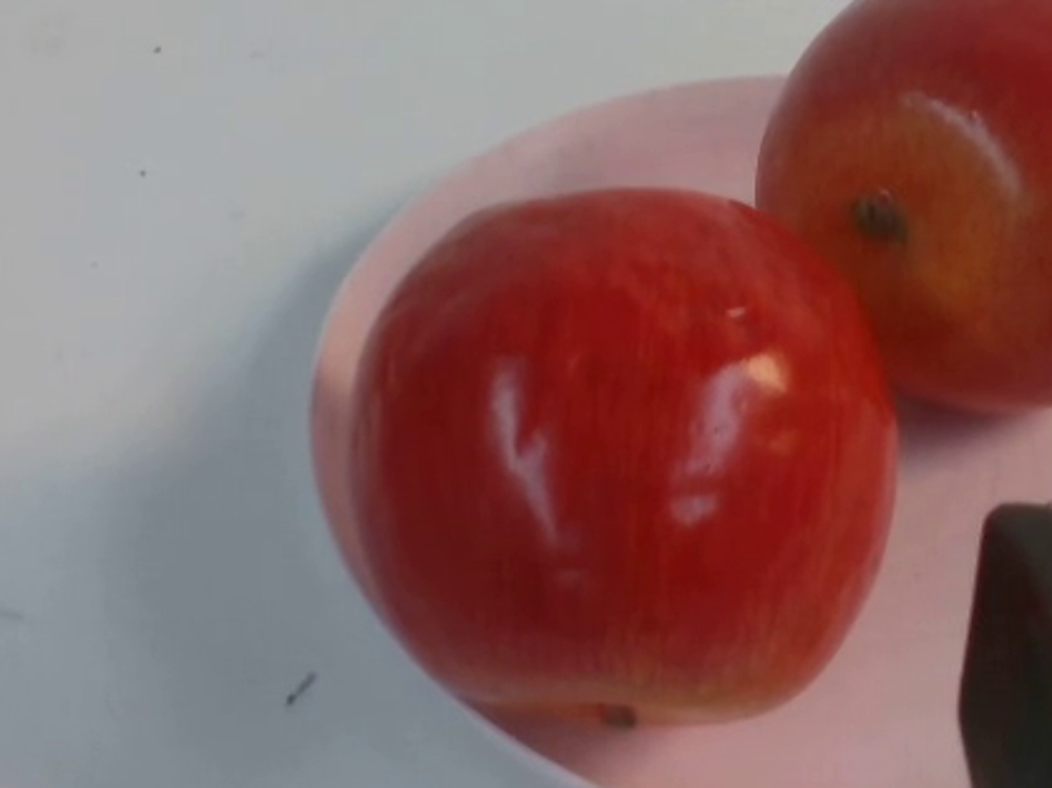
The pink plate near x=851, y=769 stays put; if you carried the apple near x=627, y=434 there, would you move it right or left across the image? right
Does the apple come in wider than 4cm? yep
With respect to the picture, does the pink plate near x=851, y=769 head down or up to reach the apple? up
